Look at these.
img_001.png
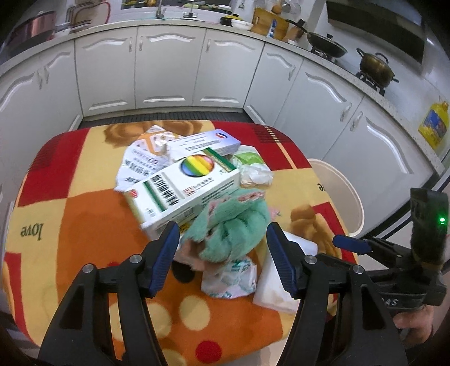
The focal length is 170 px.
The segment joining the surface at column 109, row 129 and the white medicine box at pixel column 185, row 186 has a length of 25 centimetres.
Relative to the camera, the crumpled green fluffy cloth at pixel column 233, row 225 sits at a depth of 15 centimetres.
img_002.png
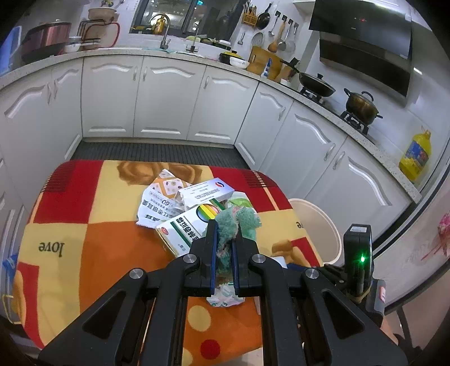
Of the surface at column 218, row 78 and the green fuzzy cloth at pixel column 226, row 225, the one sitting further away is the surface at column 218, row 78.
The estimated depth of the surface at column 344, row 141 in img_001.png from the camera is 65 centimetres.
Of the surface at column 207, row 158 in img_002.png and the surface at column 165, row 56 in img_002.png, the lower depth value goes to the surface at column 165, row 56 in img_002.png.
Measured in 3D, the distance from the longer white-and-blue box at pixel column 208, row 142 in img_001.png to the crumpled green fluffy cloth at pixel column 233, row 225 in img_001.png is 12 centimetres.
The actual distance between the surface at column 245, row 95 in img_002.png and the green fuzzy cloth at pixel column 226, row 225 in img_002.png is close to 142 centimetres.
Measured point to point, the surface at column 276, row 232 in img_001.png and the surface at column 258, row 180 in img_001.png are 15 centimetres apart.
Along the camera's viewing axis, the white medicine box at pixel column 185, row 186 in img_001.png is 15 centimetres out.
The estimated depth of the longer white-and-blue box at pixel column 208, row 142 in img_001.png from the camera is 22 centimetres.
